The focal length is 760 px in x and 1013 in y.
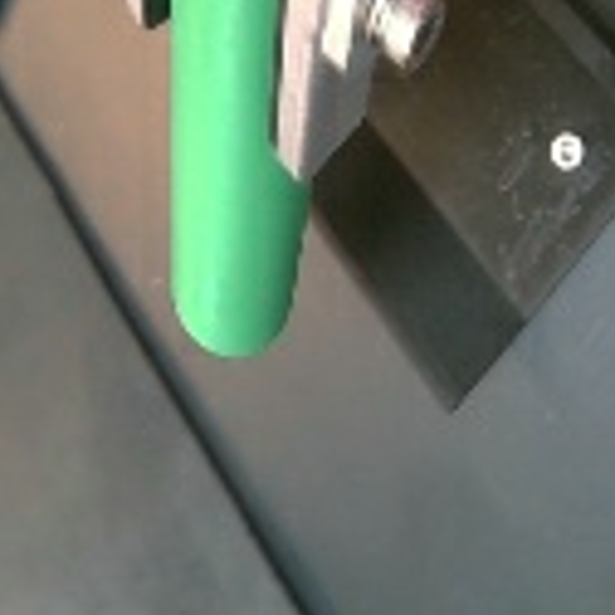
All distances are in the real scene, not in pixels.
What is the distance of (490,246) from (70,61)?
0.234 meters

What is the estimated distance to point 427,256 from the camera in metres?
0.300

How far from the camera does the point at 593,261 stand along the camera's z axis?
29.0 cm

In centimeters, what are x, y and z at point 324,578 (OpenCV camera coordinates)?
(0.7, 9.3, 36.7)

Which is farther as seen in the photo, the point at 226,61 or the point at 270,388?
the point at 270,388

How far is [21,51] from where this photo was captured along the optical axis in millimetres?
413

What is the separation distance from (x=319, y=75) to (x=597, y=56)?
0.135m

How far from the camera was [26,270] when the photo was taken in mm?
393

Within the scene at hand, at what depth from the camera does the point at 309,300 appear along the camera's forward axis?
34.7 centimetres

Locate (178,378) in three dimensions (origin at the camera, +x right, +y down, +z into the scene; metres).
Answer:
(-0.067, 0.027, 0.391)

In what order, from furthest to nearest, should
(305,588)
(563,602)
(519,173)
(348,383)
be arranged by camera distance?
(305,588) > (348,383) > (563,602) > (519,173)

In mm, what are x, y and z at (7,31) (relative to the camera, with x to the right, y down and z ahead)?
(-174, -120, 416)

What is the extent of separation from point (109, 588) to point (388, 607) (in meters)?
0.127

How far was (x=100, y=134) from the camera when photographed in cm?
39.3

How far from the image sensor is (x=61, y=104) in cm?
40.3

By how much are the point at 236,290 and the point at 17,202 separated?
10.97 inches

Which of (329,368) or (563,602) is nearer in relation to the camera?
(563,602)

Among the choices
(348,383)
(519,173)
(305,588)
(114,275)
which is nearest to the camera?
(519,173)

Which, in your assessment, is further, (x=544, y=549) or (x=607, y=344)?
(x=544, y=549)

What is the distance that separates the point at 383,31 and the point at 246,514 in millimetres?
296

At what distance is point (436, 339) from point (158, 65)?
0.174 metres

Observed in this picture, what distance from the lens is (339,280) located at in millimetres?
339

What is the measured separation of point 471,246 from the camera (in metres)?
0.303
